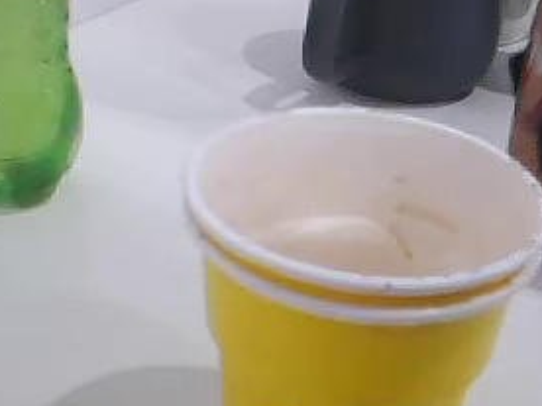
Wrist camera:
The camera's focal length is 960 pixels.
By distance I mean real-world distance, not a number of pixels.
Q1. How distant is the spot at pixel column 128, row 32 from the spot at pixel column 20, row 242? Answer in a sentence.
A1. They're about 8.1 inches apart.

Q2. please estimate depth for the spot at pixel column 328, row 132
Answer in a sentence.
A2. It's about 8.6 inches away.

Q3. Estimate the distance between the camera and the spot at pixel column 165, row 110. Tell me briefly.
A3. Roughly 16.4 inches.

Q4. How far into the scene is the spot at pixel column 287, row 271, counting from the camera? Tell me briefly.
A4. 6.5 inches or so.

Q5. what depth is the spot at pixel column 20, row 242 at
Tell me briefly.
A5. Around 12.5 inches.

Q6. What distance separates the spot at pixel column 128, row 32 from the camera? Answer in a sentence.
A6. I'd estimate 19.6 inches.

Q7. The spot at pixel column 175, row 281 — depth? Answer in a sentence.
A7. Its depth is about 12.0 inches.

